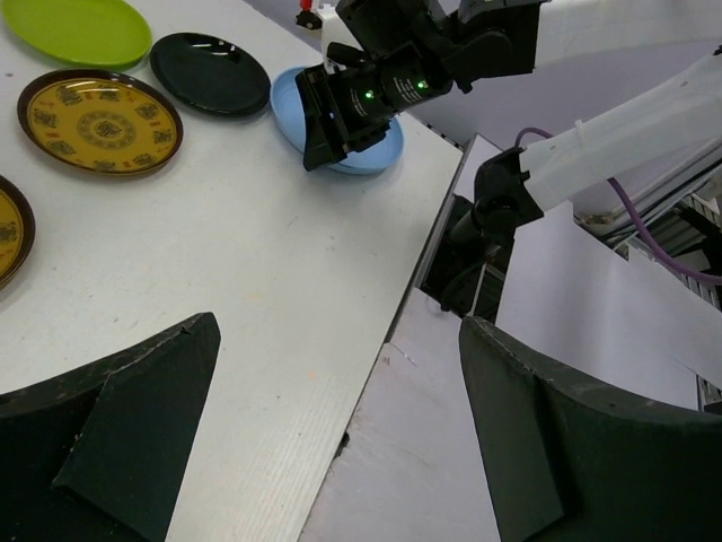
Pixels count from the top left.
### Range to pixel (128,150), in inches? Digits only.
18.3

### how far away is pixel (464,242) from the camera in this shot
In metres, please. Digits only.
0.570

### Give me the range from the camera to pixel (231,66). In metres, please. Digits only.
0.598

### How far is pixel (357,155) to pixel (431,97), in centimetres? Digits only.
20.6

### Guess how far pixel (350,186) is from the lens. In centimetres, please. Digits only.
58.8

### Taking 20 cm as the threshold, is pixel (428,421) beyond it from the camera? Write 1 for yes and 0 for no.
1

